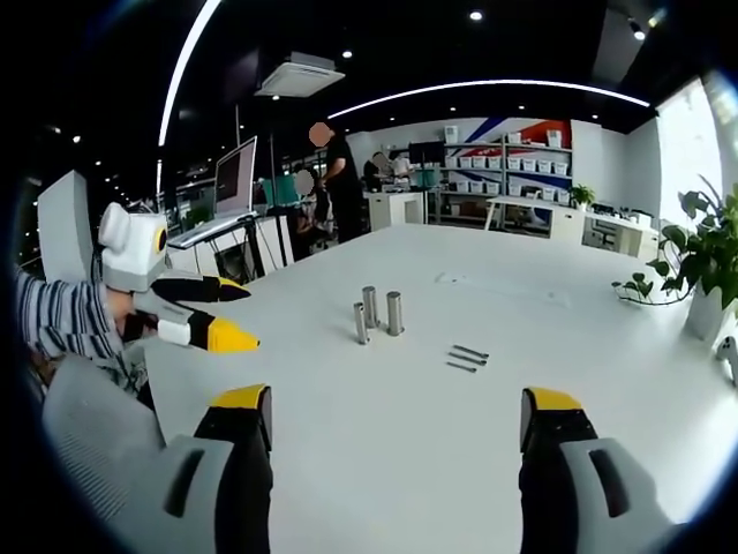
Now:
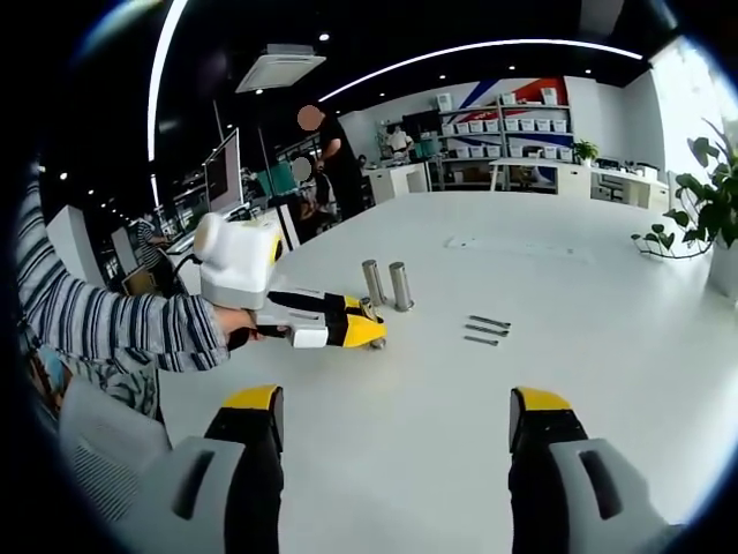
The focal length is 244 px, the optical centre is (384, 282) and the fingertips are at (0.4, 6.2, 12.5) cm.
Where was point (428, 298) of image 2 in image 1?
[417, 325]
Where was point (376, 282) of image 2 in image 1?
[373, 306]
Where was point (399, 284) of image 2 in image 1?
[394, 311]
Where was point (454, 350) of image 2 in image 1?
[437, 375]
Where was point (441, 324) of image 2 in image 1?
[426, 350]
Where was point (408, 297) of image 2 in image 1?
[400, 323]
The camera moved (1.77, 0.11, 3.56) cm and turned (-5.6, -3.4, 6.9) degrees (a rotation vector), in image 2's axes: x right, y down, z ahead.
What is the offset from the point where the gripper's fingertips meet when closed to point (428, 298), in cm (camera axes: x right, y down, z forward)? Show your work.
Match in image 1: (417, 325)
Lens distortion: small
Without the rotation = (417, 325) rotated by (5.6, 3.4, -6.9) degrees = (435, 296)
Parallax in x = 435 - 428 = 7 px, too small to triangulate
Depth ≈ 34.5 cm
Right of the camera = (x - centre x) × depth / focal length = (428 - 384) × 34.5 / 244 = 6.2 cm
Down from the camera = (y - centre y) × depth / focal length = (298 - 282) × 34.5 / 244 = 2.3 cm
Offset = (right, down, depth) - fingertips = (6.2, 2.3, 34.5) - (0.4, 6.2, 12.5) = (5.8, -3.9, 22.0) cm
Between the fingers? no
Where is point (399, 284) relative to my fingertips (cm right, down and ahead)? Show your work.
Match in image 1: (394, 311)
Lens distortion: small
Without the rotation = (394, 311) rotated by (5.6, 3.4, -6.9) degrees = (410, 285)
Parallax in x = 410 - 399 = 11 px
Pixels from centre = 410 - 384 = 26 px
Depth = (focal length × move right - pixels from centre × move ahead) / parallax = (244 × 1.77 - 26 × 3.56) / 11 = (431.88 - 92.56) / 11 = 339.32 / 11 = 30.8 cm
Right of the camera = (x - centre x) × depth / focal length = (399 - 384) × 30.8 / 244 = 1.9 cm
Down from the camera = (y - centre y) × depth / focal length = (284 - 282) × 30.8 / 244 = 0.3 cm
Offset = (right, down, depth) - fingertips = (1.9, 0.3, 30.8) - (0.4, 6.2, 12.5) = (1.5, -5.9, 18.3) cm
Between the fingers? no
